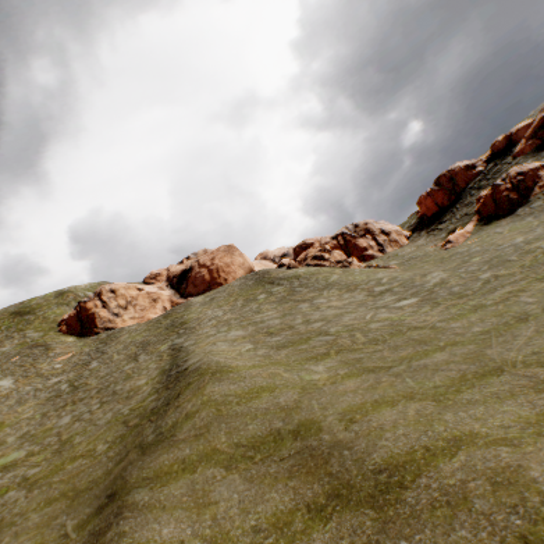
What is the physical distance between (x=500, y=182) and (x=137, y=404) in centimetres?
3387

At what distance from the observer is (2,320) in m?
61.6

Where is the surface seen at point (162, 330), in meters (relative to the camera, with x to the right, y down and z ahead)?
(-9.64, 5.22, 37.82)

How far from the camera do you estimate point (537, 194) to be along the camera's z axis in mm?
36001

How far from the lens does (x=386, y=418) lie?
466 inches

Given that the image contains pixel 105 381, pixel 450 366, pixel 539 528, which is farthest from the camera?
pixel 105 381

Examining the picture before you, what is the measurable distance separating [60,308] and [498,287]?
6021 cm

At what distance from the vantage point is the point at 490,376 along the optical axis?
1282 centimetres

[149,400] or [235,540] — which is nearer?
[235,540]

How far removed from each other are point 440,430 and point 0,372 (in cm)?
4136

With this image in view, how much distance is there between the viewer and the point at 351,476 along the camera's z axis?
997 cm

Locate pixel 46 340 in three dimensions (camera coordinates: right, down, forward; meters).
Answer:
(-25.78, 7.88, 48.39)

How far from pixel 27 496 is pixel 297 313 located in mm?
17817

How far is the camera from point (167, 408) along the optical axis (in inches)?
699

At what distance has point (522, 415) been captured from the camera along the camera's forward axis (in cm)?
1033

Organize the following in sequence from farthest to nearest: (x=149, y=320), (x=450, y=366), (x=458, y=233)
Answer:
(x=149, y=320) > (x=458, y=233) > (x=450, y=366)

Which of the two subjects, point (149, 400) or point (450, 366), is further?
point (149, 400)

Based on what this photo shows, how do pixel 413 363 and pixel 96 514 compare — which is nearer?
pixel 96 514

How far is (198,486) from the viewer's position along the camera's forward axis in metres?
11.3

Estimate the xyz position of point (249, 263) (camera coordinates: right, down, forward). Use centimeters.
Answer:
(-283, -72, 5401)

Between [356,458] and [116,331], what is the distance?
132 feet

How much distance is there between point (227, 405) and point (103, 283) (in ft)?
217

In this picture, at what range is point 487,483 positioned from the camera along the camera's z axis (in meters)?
8.15
